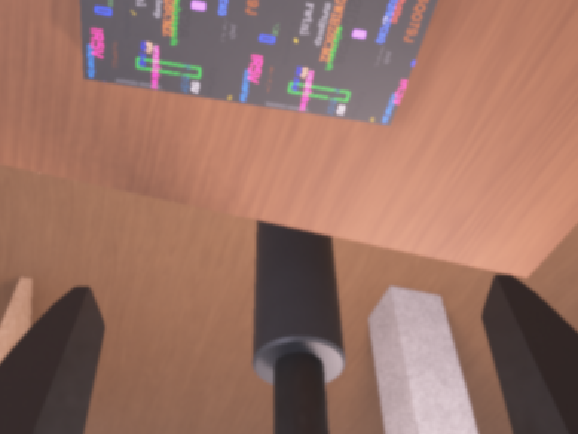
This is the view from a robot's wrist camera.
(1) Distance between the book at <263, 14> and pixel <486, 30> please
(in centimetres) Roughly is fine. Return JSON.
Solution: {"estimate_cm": 14}
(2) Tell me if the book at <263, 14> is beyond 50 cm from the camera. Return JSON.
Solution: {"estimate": false}
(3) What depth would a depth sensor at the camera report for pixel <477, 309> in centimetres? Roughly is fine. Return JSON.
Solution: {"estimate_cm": 181}
